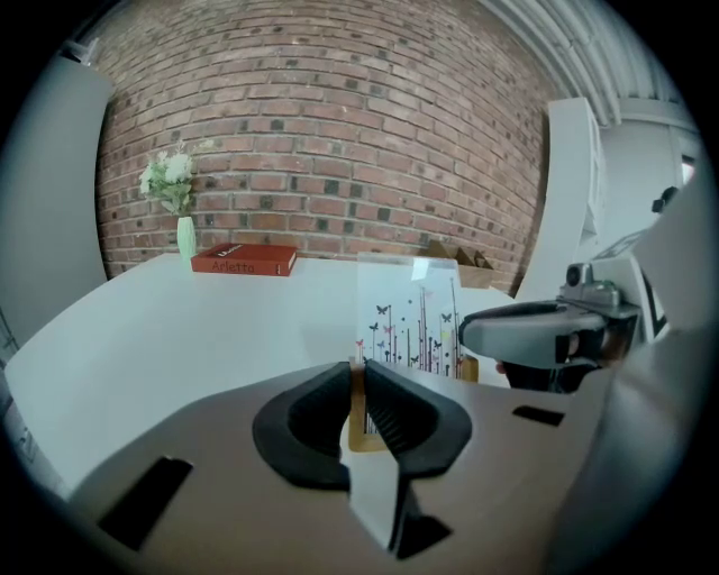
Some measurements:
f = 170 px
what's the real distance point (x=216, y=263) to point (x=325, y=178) 370 mm.
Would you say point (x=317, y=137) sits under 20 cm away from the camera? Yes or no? No.
